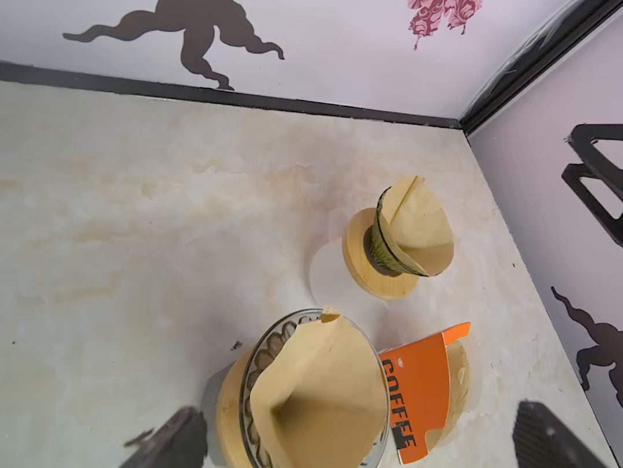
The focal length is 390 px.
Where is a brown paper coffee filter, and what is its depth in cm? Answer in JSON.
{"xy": [416, 229], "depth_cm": 42.3}
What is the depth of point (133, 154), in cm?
42.6
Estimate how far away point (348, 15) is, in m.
0.550
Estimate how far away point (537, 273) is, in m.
0.810
